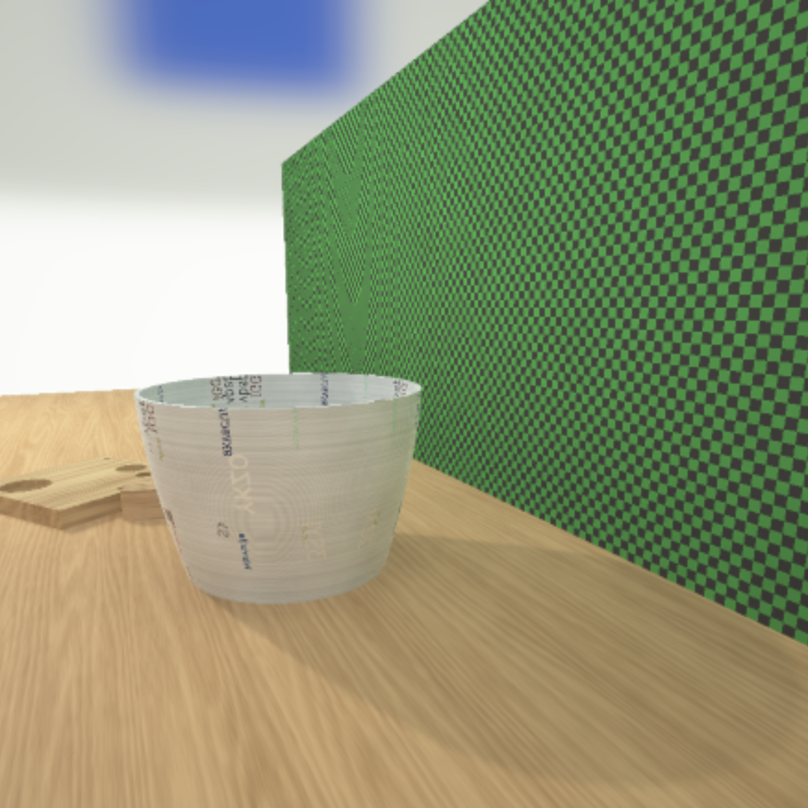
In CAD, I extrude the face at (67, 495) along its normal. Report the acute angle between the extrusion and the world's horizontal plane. 90°
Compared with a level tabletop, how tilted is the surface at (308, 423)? 86°
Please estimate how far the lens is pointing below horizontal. 9°
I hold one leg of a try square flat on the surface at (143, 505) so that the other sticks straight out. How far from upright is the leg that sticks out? 90°
